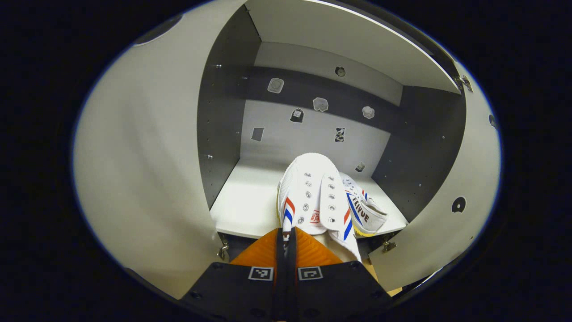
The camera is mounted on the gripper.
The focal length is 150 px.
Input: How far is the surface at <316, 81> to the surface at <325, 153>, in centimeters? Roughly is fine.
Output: 33 cm.
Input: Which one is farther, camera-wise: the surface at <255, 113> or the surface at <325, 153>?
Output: The surface at <325, 153>.
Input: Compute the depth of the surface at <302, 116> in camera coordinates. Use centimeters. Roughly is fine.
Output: 49 cm.
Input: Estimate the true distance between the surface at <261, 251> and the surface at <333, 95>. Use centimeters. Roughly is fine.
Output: 55 cm.
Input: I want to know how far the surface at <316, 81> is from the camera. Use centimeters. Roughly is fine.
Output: 43 cm.
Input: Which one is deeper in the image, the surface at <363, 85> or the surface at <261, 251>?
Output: The surface at <363, 85>.
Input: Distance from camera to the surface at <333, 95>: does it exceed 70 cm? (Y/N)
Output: N.
